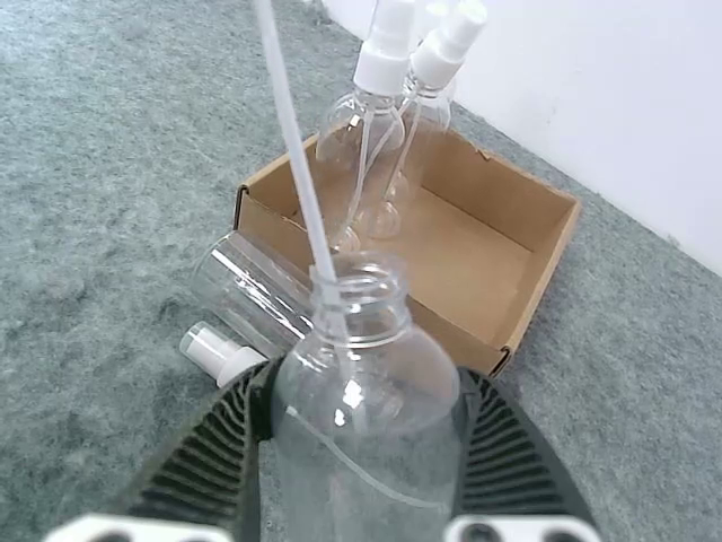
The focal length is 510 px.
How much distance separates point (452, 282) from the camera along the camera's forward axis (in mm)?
323

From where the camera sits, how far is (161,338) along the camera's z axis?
0.24 m

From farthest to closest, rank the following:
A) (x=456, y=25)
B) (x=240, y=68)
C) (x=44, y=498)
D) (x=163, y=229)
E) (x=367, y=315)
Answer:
(x=240, y=68) > (x=163, y=229) > (x=456, y=25) > (x=44, y=498) > (x=367, y=315)

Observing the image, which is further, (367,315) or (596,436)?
(596,436)

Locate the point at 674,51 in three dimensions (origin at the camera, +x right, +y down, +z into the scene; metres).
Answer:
(0.223, -0.162, 0.375)

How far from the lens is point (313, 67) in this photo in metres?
0.45

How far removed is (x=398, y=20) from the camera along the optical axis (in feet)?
0.69

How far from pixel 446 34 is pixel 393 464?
20.6 centimetres

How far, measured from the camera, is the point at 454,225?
358 mm

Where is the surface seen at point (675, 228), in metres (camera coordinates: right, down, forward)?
(0.252, -0.036, 0.425)

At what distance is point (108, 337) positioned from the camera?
9.37 inches

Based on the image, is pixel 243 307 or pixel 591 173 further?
pixel 591 173

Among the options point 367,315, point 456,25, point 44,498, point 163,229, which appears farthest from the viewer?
point 163,229

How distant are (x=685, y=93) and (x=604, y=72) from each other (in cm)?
6.1

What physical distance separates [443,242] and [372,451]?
251 millimetres

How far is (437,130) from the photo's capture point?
28.7 centimetres

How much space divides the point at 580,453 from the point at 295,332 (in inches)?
6.45

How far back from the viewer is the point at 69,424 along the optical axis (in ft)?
0.68

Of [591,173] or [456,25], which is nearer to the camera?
[456,25]

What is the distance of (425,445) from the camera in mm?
106

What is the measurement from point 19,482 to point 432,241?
252 millimetres

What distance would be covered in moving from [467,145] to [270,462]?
0.24 meters

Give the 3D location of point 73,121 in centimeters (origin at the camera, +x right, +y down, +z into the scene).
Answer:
(-18.9, -9.6, 32.4)
